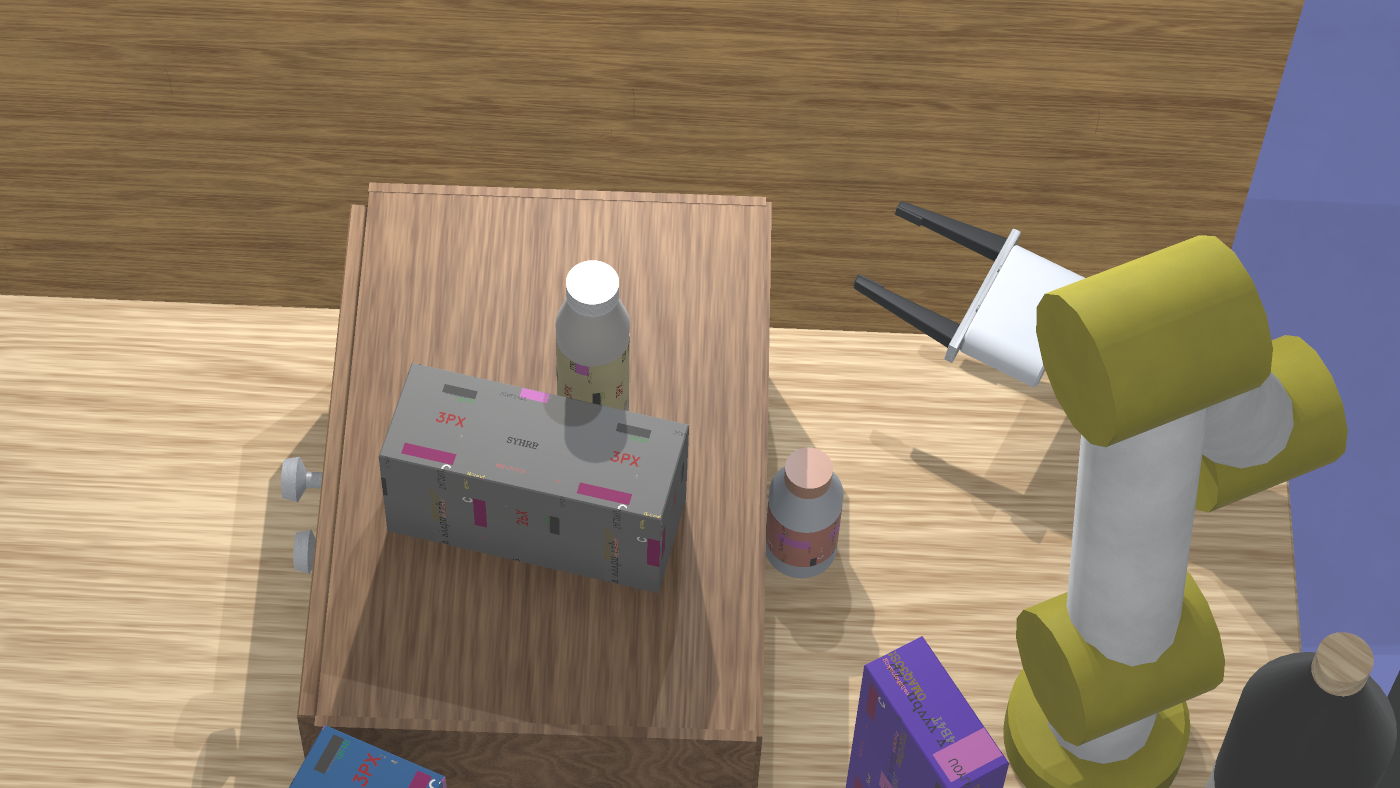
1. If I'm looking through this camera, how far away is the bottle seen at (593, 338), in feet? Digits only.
5.9
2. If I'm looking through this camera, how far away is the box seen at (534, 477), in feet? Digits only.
5.8
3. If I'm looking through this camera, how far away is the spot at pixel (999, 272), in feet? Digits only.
6.6
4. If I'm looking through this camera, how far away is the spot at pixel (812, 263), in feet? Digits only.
8.0
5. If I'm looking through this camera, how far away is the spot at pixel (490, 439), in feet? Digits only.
5.8
